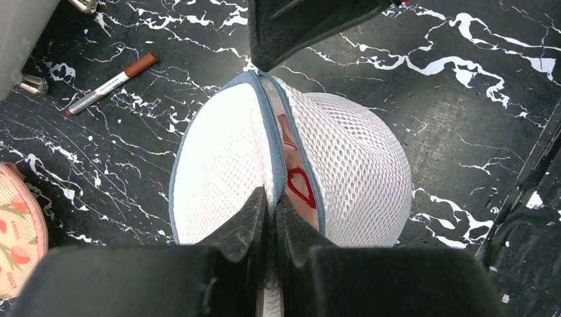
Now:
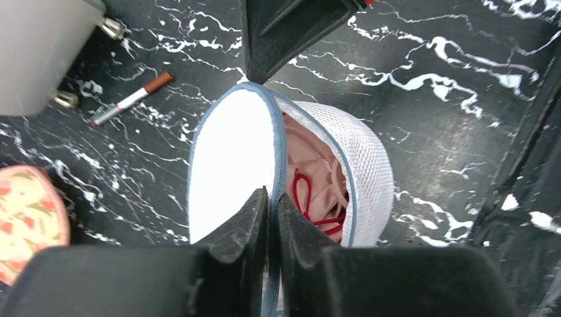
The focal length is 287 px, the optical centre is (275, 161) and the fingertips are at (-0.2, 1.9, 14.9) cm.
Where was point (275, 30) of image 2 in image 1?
[288, 15]
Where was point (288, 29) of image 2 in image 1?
[302, 14]
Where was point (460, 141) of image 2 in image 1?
[484, 133]
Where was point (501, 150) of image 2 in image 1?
[528, 143]
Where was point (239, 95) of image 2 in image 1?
[238, 90]
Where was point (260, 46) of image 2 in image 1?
[269, 31]
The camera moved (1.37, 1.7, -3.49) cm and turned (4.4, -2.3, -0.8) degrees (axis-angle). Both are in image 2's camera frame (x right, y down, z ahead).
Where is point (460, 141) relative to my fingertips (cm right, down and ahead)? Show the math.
Same point in image 1: (484, 133)
Lens distortion: small
Without the rotation = (484, 133) rotated by (-4.4, 2.3, 0.8) degrees = (501, 158)
Disparity in x = 501 − 460 = 41 px
Pixels from centre = 501 − 275 = 226 px
Depth = (focal length × move right − pixels from centre × move ahead) / disparity = (287 × 1.37 − 226 × (-3.49)) / 41 = (393.19 − (-788.74)) / 41 = 1181.93 / 41 = 28.8 cm
Right of the camera ≈ 18.8 cm
Down from the camera ≈ -2.0 cm
Offset = (right, down, depth) − fingertips = (18.8, -2.0, 28.8) − (-0.2, 1.9, 14.9) = (19.0, -3.9, 13.9) cm
Between the fingers? no
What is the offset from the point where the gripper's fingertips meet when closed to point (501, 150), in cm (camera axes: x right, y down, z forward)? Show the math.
Same point in image 1: (528, 143)
Lens distortion: small
Without the rotation = (528, 143) rotated by (-4.4, 2.3, 0.8) degrees = (549, 169)
Disparity in x = 549 − 501 = 48 px
Pixels from centre = 549 − 275 = 274 px
Depth = (focal length × move right − pixels from centre × move ahead) / disparity = (287 × 1.37 − 274 × (-3.49)) / 48 = (393.19 − (-956.26)) / 48 = 1349.45 / 48 = 28.1 cm
Right of the camera ≈ 22.5 cm
Down from the camera ≈ -1.1 cm
Offset = (right, down, depth) − fingertips = (22.5, -1.1, 28.1) − (-0.2, 1.9, 14.9) = (22.7, -3.0, 13.2) cm
Between the fingers? no
